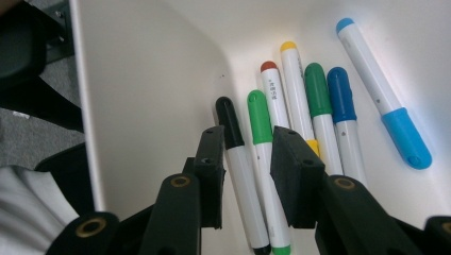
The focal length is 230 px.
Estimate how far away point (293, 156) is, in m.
0.078
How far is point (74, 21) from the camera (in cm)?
8.1
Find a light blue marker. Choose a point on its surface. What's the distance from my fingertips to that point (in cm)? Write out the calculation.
Where the fingertips would meet: at (243, 141), depth: about 11.2 cm
Light blue marker: at (380, 96), depth: about 18.0 cm
Ahead = object depth - fingertip depth = 18.0 - 11.2 = 6.8 cm
Right of the fingertips: about 11.3 cm
Down from the fingertips: about -3.1 cm
Distance = sqrt(ahead^2 + right^2 + down^2) = sqrt(6.8^2 + 11.3^2 + (-3.1)^2) = 13.5 cm
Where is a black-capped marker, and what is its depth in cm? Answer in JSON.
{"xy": [237, 159], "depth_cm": 18.9}
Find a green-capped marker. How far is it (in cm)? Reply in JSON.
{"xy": [261, 159], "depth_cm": 18.7}
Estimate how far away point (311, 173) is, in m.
0.071
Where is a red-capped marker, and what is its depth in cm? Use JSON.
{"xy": [273, 96], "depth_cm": 19.6}
